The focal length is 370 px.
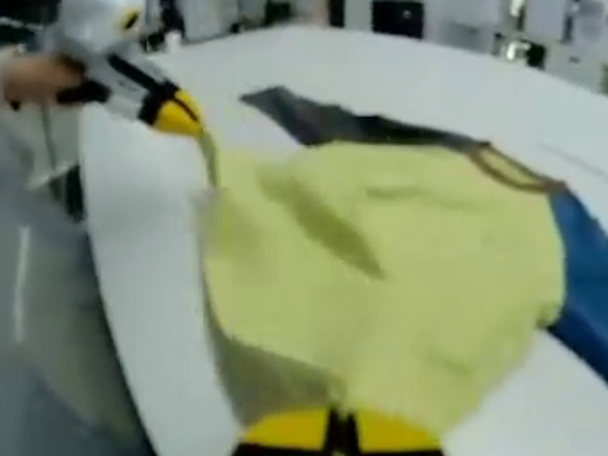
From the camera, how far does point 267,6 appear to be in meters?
5.263

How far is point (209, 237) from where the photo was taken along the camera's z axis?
1.053ft

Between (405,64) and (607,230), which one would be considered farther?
(405,64)

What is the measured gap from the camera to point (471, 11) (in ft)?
7.409

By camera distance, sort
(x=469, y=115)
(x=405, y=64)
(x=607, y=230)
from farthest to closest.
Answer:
(x=405, y=64)
(x=469, y=115)
(x=607, y=230)

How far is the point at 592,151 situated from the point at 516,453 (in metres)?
0.517

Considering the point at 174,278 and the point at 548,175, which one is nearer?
the point at 174,278

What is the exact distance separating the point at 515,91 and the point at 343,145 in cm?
53.7

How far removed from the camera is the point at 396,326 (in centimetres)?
23.0

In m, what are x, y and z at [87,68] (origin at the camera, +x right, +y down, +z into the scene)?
(-0.208, -0.151, 0.284)

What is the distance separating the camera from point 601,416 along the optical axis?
0.151m

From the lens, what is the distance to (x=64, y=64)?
27.6 cm

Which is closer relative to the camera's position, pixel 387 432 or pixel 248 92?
pixel 387 432

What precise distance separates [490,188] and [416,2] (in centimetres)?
259.2

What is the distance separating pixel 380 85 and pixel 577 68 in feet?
6.359

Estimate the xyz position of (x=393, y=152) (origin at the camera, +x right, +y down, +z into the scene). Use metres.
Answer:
(0.107, -0.091, 0.433)

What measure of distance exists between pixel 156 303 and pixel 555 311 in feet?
0.986

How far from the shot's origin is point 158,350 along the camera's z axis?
9.06 inches

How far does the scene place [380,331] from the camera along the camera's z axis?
227 mm

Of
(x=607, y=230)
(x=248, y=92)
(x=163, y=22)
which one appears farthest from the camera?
(x=163, y=22)

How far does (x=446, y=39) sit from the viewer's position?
8.288 ft

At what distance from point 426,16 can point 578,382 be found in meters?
2.897

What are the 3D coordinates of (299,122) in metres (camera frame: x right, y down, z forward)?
(-0.008, -0.155, 0.532)
